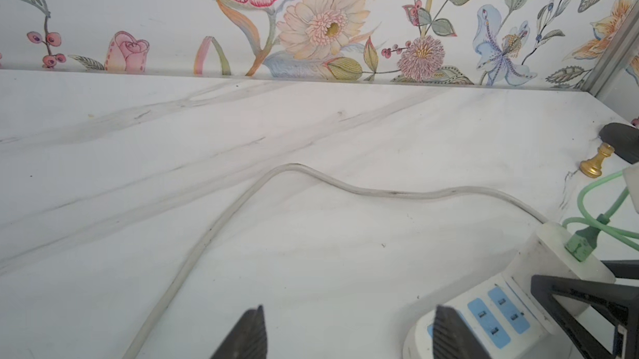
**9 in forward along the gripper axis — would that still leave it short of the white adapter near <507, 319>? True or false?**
false

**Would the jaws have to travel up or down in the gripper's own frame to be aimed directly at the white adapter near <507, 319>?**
Down

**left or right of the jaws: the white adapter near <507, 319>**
Right!

